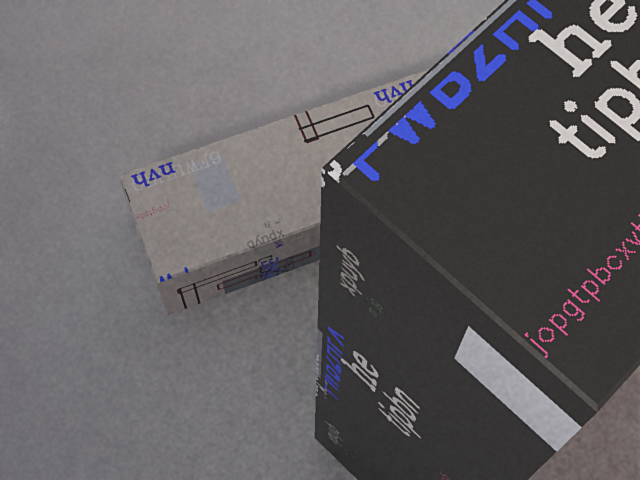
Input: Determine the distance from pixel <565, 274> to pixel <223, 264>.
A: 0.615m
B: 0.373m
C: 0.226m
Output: C
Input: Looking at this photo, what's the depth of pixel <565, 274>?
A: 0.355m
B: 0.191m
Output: B
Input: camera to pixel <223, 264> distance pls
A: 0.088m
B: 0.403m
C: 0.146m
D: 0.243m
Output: B
